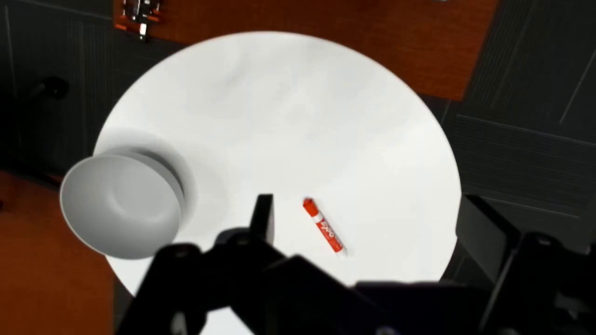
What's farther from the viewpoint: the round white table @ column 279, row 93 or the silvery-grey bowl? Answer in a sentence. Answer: Between the silvery-grey bowl and the round white table, the one that lies farther from the camera is the silvery-grey bowl.
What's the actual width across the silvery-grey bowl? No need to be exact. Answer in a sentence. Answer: From the image, the width of the silvery-grey bowl is estimated at 181 mm.
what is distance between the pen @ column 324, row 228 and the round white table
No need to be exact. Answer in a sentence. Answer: The distance from the pen to the round white table is 226 mm.
